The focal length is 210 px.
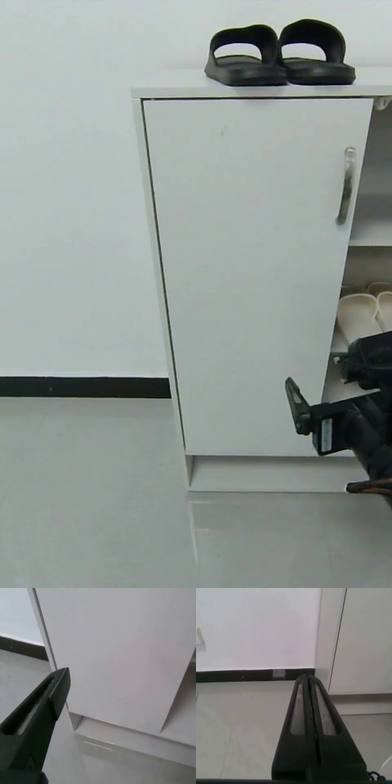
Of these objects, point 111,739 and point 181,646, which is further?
point 111,739

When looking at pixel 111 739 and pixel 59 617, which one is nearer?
pixel 59 617

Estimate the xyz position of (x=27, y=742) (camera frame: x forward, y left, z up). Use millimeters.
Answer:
(85, 27, -22)

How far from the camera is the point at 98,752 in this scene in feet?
2.14

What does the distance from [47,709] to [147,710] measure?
0.38 meters

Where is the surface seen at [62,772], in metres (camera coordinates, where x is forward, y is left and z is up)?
(0.623, 0.100, -0.255)

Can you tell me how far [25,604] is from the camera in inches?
29.16

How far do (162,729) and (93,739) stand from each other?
0.823 feet

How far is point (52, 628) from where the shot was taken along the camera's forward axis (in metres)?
0.37

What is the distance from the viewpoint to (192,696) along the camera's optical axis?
563 mm

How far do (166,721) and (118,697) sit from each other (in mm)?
171

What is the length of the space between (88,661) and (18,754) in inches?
12.90

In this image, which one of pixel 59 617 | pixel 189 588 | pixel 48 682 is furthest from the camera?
pixel 59 617

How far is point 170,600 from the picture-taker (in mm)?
256

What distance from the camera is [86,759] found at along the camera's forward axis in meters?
0.64

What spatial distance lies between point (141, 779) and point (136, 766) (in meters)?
0.04

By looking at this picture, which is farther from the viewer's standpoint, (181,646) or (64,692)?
(181,646)

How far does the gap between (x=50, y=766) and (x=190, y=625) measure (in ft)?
1.83

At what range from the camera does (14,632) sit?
34.00 inches

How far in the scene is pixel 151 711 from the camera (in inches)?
17.79

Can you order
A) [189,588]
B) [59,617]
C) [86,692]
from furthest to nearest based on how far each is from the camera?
1. [86,692]
2. [59,617]
3. [189,588]

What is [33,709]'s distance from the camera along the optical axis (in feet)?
0.33

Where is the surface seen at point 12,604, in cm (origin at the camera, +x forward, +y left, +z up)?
(76.1, 29.2, 28.5)
